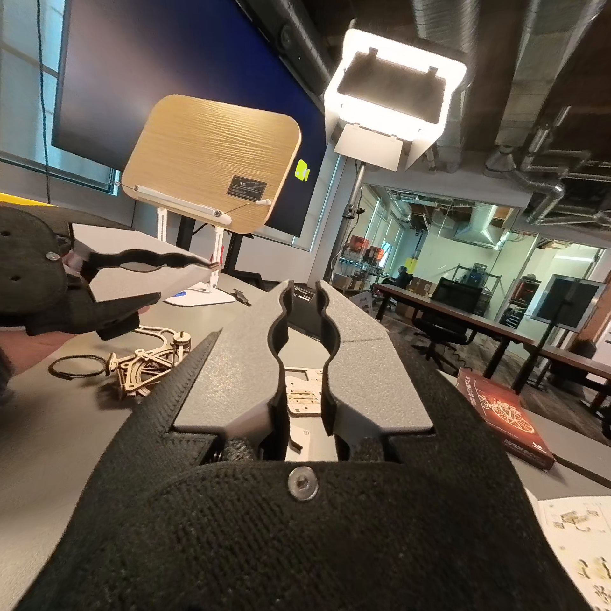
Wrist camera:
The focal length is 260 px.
(1) Checking: how far is the half-built wooden model @ x=150, y=362 from my camera right now?
Solution: approx. 241mm
(2) Tell me which of the spot at pixel x=561, y=386 and the spot at pixel x=572, y=269 is more distant from the lens.
Solution: the spot at pixel x=572, y=269
(3) farther from camera: the spot at pixel x=321, y=151 than the spot at pixel x=536, y=577?
Solution: yes
(4) Is the separation between the spot at pixel x=22, y=449 and the camera under 400mm?
Solution: yes
(5) Find the depth of the spot at pixel x=259, y=97.
Solution: approx. 1541mm
(6) What's the camera depth reading for the spot at pixel x=239, y=499?
Solution: approx. 48mm
(7) What is the direct line distance between the half-built wooden model @ x=150, y=362 and the spot at pixel x=321, y=151?
Solution: approx. 2371mm
(8) I'm wondering how far the spot at pixel x=22, y=449 is from the spot at pixel x=259, y=97.
Solution: approx. 1933mm
